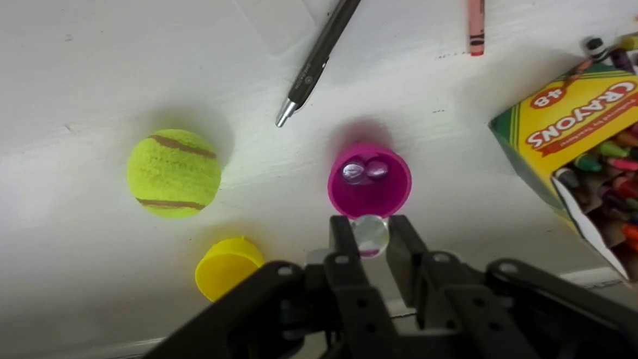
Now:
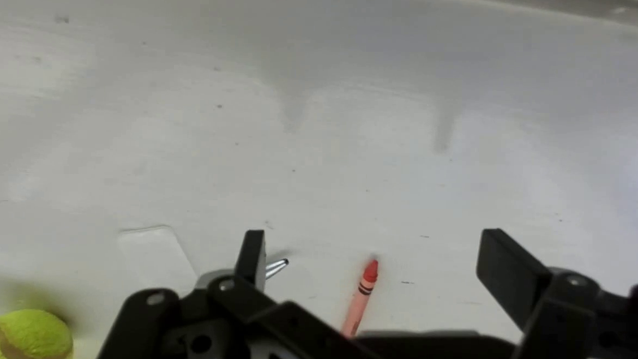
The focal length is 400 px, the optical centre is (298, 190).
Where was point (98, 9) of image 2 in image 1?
out of view
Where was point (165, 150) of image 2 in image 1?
out of view
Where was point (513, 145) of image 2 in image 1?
out of view
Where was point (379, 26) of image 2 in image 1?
out of view
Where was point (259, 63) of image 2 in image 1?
out of view
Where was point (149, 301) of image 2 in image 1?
on the gripper
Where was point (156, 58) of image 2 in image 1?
out of view
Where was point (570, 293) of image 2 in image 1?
on the gripper
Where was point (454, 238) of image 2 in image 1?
out of view
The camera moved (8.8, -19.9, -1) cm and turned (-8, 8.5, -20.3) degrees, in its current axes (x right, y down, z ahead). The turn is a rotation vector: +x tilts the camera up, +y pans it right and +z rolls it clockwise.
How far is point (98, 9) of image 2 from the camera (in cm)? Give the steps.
In image 1: out of view, so can't triangulate
Depth by eye ≈ 16.3 cm
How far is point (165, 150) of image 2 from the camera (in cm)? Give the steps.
In image 1: out of view, so can't triangulate
Depth by eye ≈ 20.1 cm
